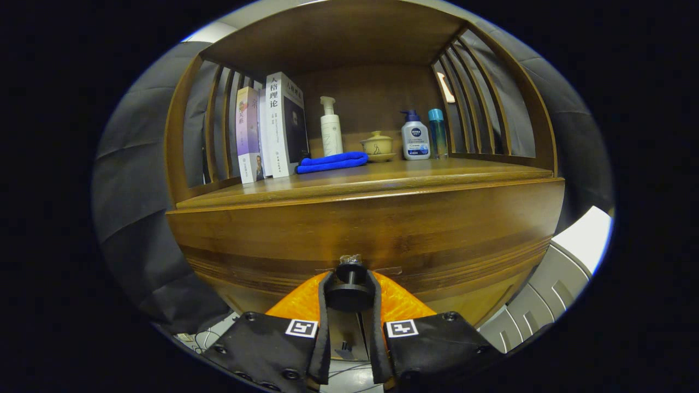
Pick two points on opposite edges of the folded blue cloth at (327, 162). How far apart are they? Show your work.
Real size ≈ 14.0 cm
Edges: (297, 167), (368, 157)
Size in pixels = sqrt((368 - 297)^2 + (167 - 157)^2) = 72 px
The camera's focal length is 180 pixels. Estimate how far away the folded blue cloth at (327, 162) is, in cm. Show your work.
Distance = focal length * real size / size in pixels = 180 * 14.0 / 72 = 35.0 cm
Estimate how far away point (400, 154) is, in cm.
46.0
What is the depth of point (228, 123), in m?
0.287
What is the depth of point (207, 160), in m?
0.259
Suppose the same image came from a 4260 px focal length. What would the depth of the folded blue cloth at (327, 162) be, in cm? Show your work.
Distance = focal length * real size / size in pixels = 4260 * 14.0 / 72 = 828.3 cm
